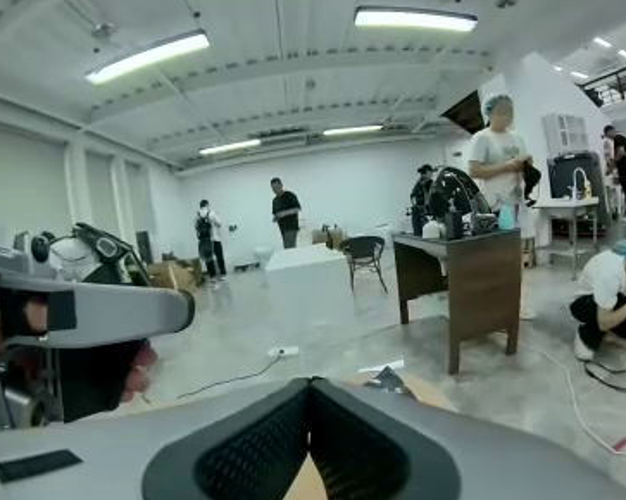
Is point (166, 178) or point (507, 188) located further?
point (166, 178)

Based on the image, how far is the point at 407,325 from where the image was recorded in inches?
77.92

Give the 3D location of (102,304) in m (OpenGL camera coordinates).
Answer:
(-0.098, -0.025, -0.100)

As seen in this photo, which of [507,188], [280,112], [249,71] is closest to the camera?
[507,188]

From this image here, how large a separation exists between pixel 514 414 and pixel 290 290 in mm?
1820

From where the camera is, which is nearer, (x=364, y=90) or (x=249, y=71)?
(x=249, y=71)

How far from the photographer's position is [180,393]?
1.473 metres

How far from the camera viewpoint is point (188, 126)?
3.904 meters

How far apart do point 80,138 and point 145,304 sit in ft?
13.710

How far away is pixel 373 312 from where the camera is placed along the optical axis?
2.355 m

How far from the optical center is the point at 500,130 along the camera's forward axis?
1.430 m

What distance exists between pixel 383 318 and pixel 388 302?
14.96 inches

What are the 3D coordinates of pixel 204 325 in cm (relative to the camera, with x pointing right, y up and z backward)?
(-120.0, -83.3, -268.9)

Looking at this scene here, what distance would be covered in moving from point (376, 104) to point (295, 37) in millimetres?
2518

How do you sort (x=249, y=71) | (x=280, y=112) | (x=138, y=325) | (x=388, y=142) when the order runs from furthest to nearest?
(x=388, y=142), (x=280, y=112), (x=249, y=71), (x=138, y=325)

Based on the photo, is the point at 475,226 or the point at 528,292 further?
the point at 528,292

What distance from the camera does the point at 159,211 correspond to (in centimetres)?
443.3

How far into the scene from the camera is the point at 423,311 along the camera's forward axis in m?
2.177

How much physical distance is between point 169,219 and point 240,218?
1.432m

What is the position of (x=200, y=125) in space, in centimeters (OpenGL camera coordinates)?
(-190.6, 212.7, -394.9)

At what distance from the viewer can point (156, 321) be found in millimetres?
122

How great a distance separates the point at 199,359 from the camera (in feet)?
6.339

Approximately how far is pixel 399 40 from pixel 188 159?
160.33 inches
